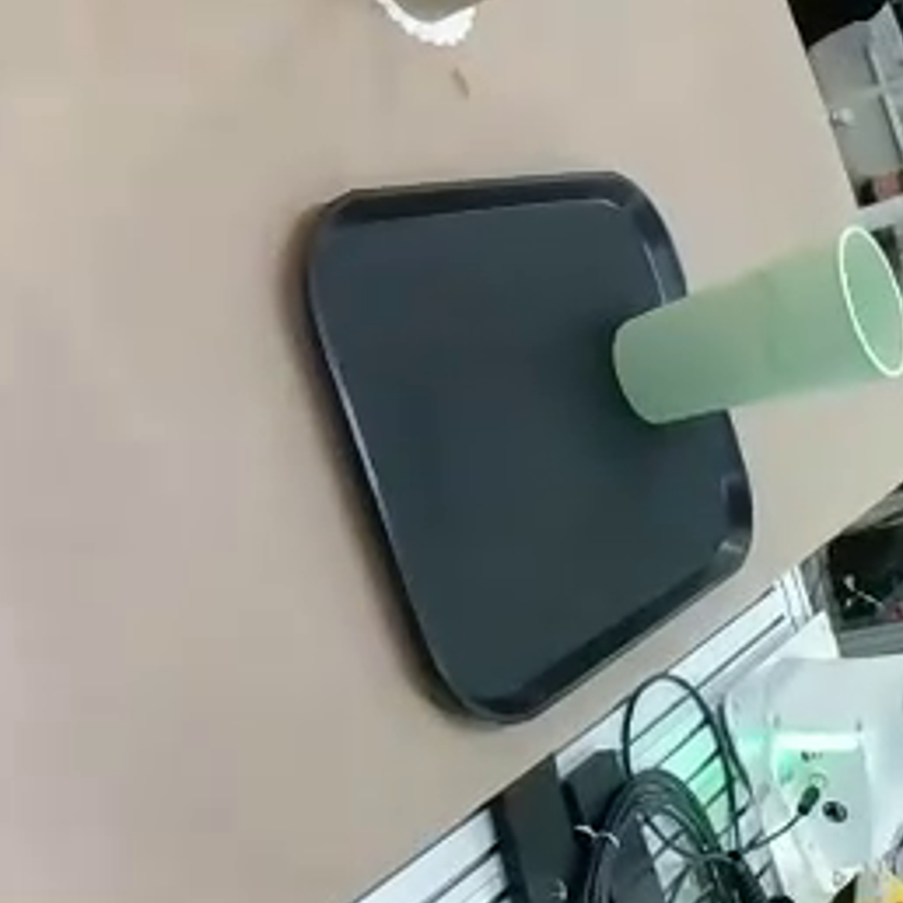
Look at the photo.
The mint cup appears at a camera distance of 0.68 m.
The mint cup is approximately 0.07 m in width.
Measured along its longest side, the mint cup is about 0.17 m.
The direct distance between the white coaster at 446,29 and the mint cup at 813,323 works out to 0.27 m.
